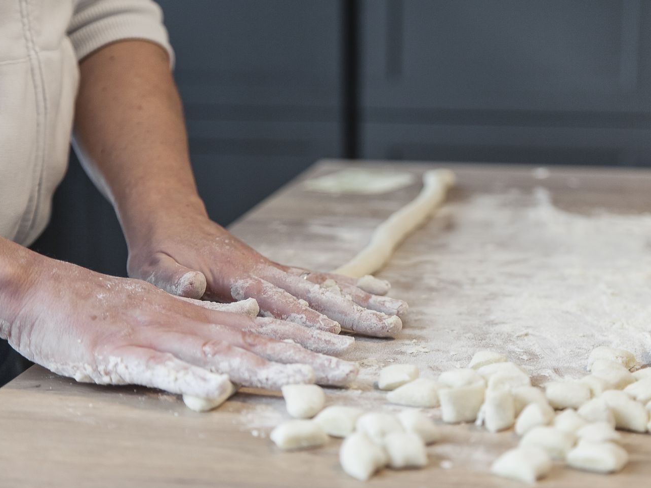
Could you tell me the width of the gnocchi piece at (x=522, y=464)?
Roughly 18 mm
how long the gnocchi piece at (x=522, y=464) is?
Roughly 31 mm
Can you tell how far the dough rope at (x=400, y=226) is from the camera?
Roughly 1059 mm
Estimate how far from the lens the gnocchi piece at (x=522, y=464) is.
Roughly 646 mm
